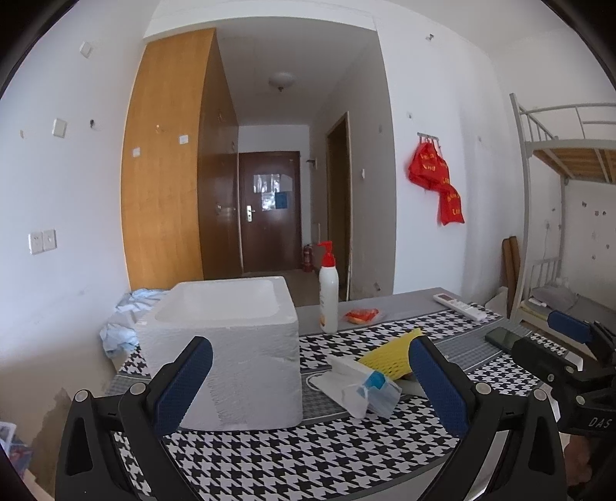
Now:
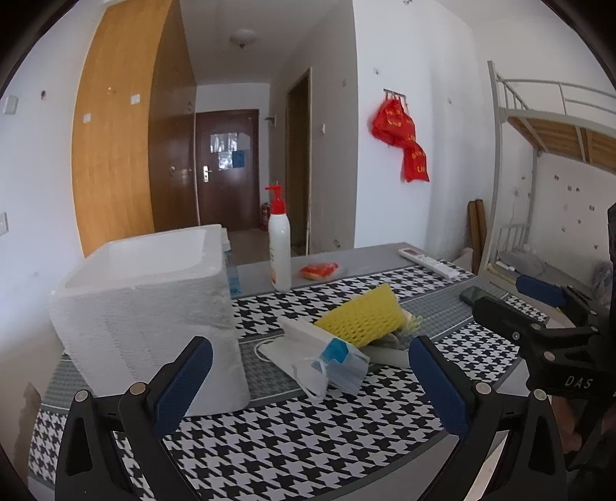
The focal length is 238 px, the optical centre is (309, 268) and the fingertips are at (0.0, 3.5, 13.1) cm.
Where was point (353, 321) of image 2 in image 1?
[390, 359]
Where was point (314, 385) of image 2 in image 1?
[355, 409]
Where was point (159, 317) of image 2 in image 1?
[248, 351]
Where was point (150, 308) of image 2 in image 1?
[241, 344]
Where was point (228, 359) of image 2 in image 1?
[294, 384]
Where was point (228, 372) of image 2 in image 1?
[291, 394]
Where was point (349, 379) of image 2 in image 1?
[384, 404]
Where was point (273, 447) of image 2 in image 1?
[319, 455]
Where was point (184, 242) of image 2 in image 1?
[255, 292]
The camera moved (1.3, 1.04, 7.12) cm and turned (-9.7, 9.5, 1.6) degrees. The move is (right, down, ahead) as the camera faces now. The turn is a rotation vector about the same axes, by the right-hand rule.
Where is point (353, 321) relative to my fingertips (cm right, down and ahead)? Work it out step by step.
Match in image 1: (390, 359)
Lens distortion: too large to triangulate
Depth ~ 27.1 cm
Right of the camera ~ 5.2 cm
Down from the camera ~ 6.3 cm
From the fingertips = (right, down, depth) - fingertips = (5.2, 6.3, 27.1) - (0.0, 3.5, 13.1) = (5.2, 2.8, 14.0) cm
Between the fingers? no
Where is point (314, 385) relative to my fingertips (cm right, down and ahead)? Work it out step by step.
Match in image 1: (355, 409)
Lens distortion: too large to triangulate
Depth ~ 22.6 cm
Right of the camera ~ 0.5 cm
Down from the camera ~ 12.2 cm
From the fingertips = (right, down, depth) - fingertips = (0.5, 12.2, 22.6) - (0.0, 3.5, 13.1) = (0.5, 8.7, 9.5) cm
Between the fingers? no
